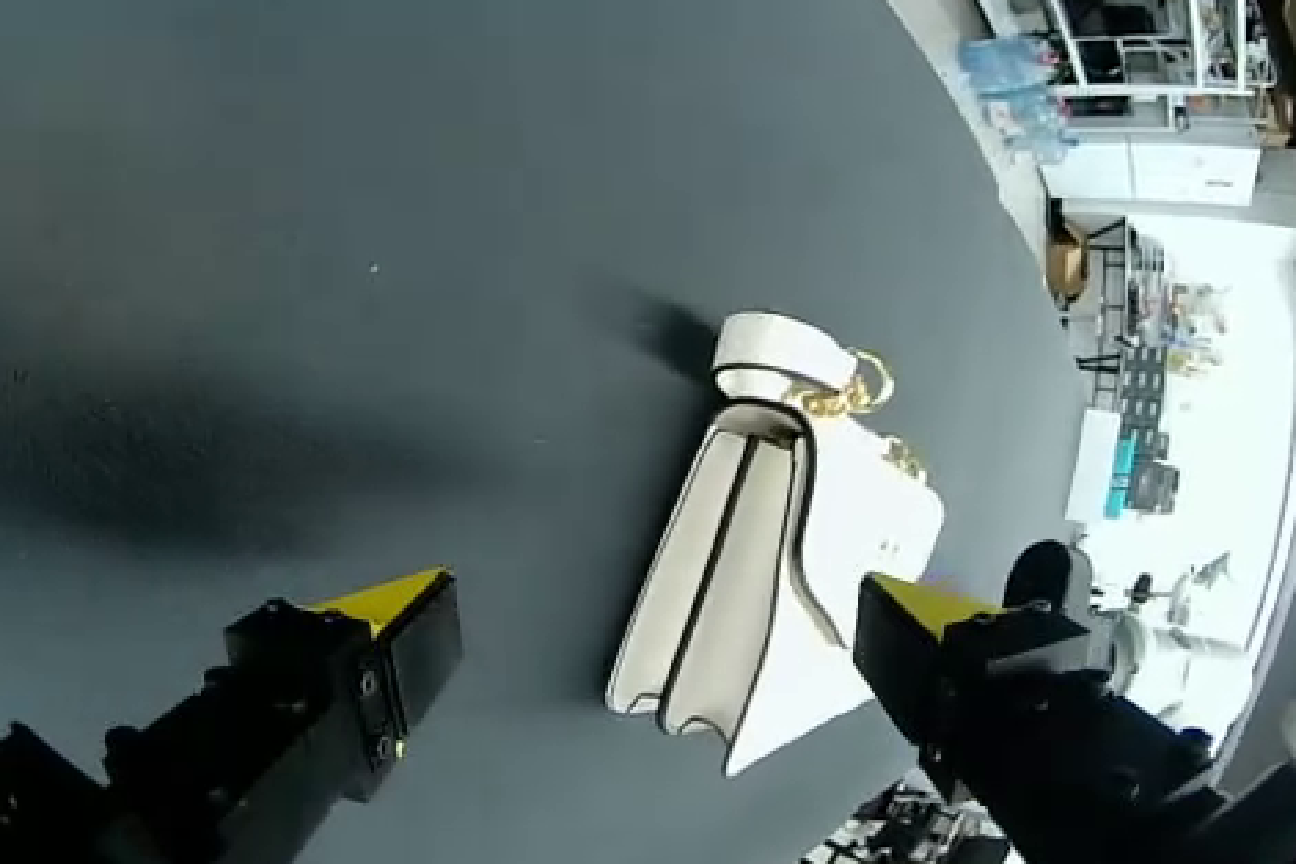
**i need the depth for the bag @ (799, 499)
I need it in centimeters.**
20.1

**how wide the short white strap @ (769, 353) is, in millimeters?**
30

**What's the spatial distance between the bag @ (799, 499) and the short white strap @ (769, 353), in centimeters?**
5.3

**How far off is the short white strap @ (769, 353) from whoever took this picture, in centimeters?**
19.5

